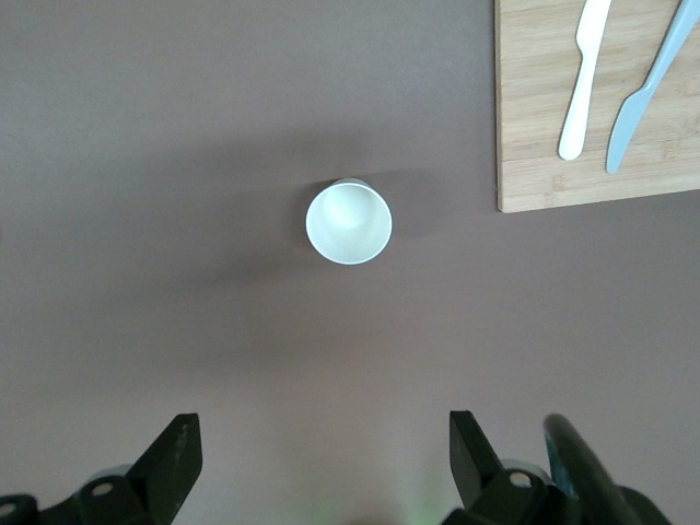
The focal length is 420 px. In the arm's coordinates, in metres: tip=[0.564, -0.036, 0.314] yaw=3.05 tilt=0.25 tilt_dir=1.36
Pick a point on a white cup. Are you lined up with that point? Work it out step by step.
White cup: pixel (348, 216)
Where the gripper would land: (347, 216)
Error right in the image ≈ 0.001 m
Error up in the image ≈ 0.000 m
Image right, in the arm's axes = (cos(yaw), sin(yaw)) = (cos(3.05), sin(3.05)) = (-0.996, 0.091)
Image up, in the arm's axes = (-sin(yaw), cos(yaw)) = (-0.091, -0.996)
Move = error right × image right + error up × image up = 0.001 × (-0.996, 0.091) + 0.000 × (-0.091, -0.996) = (-0.001, 0.000) m
Goal = tip + move = (0.564, -0.036) + (-0.001, 0.000) = (0.563, -0.036) m
Distance to move = √((-0.001)² + 0.000²) = 0.001 m
Lined up (within 0.02 m)? 0.001 < 0.02, so yes
